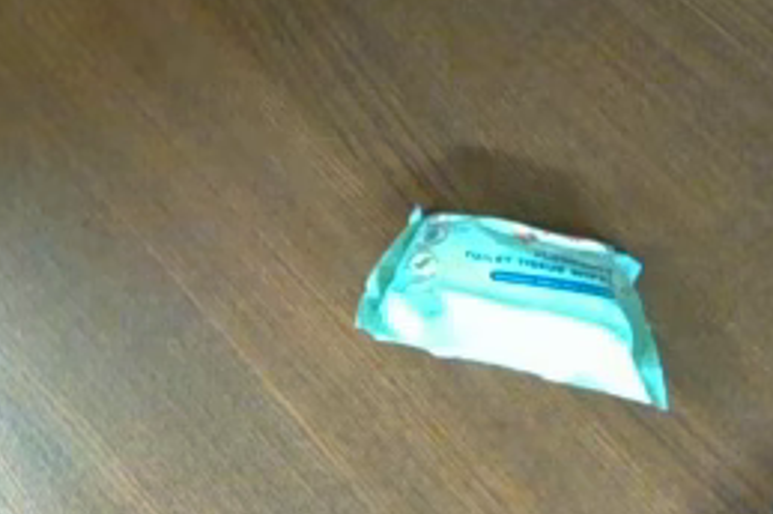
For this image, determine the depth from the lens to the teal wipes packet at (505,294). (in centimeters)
38.8
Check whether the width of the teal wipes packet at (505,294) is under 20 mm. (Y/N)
N
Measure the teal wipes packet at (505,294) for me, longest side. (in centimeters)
11.2
